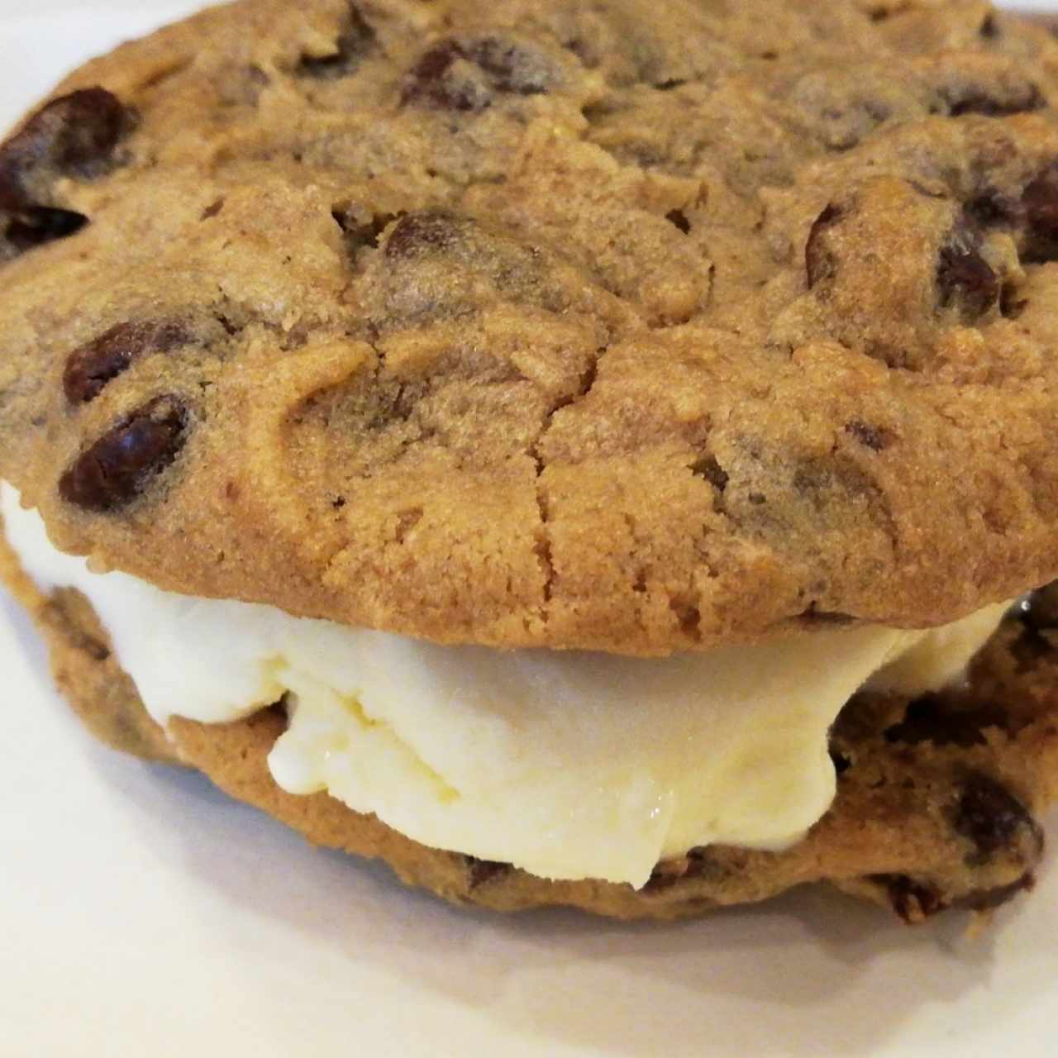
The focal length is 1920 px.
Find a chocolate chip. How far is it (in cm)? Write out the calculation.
Position in the image: (474, 74)
Opposite edges: (404, 82), (546, 67)
Span in the image = √((546 − 404)² + (82 − 67)²) = 143 px
Real span ≈ 1.1 cm
Depth = focal length × real span / span in the image = 1920 × 1.1 / 143 = 14.8 cm
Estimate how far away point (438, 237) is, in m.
0.129
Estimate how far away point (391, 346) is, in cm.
12.3
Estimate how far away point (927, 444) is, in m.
0.117
